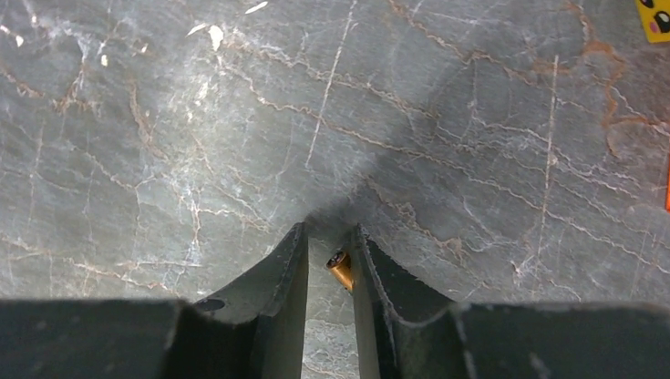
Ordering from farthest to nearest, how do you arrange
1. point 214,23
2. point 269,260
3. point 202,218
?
1. point 202,218
2. point 214,23
3. point 269,260

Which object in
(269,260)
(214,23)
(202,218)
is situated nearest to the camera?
(269,260)

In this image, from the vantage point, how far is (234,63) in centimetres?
13.8

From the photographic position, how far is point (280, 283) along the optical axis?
0.09 m

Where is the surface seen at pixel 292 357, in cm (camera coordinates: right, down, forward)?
(-1.0, 3.8, 9.0)

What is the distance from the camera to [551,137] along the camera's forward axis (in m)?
0.14

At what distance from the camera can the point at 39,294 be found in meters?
0.17

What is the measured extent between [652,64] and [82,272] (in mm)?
229

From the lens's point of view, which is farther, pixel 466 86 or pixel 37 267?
pixel 37 267

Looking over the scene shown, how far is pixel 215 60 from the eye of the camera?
0.14 metres

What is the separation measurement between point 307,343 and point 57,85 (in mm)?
141

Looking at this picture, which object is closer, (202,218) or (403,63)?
(403,63)

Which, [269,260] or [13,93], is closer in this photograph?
[269,260]

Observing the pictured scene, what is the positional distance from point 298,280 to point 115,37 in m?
0.11

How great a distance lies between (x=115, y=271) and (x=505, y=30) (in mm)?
176

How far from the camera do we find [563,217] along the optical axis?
0.482ft

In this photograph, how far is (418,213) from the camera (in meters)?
0.15

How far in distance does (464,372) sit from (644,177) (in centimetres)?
14.8

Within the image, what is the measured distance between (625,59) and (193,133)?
0.15 meters

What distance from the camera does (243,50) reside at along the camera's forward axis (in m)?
0.14

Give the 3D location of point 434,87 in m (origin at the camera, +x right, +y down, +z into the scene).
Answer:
(0.034, -0.036, 0.136)

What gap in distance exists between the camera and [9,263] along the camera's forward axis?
6.53 inches

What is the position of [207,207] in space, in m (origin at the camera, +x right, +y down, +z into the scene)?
(-0.050, 0.007, 0.154)
